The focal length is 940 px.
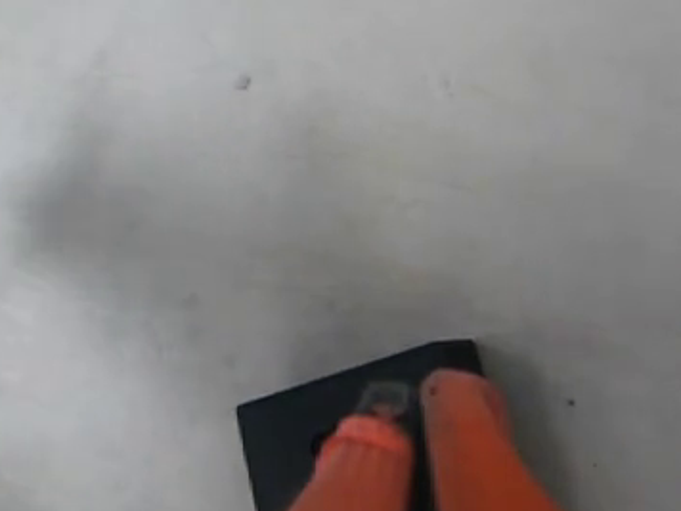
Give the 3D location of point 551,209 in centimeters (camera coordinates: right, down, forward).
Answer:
(4.8, -1.0, 20.9)

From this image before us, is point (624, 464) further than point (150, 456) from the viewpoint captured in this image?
No

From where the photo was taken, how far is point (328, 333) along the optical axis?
0.24 m

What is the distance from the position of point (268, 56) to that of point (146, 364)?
0.09 m

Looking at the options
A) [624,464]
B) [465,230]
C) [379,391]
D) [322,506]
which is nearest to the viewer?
[322,506]

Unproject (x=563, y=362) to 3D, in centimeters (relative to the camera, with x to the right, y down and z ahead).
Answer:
(4.9, 2.4, 20.6)

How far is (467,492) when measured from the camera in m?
0.09

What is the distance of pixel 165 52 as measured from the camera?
268 mm

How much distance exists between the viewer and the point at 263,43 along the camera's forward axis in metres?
0.25

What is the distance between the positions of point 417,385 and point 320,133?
0.08 m

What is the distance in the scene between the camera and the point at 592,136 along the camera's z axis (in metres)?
0.21

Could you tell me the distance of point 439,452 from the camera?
0.324 ft

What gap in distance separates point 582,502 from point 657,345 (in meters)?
0.04

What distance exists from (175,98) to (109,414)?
0.09 m

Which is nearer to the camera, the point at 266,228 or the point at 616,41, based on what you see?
the point at 616,41

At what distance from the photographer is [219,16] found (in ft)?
0.85

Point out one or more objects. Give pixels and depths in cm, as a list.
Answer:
- box (299, 439): 21.1 cm

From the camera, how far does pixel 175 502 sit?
255 mm
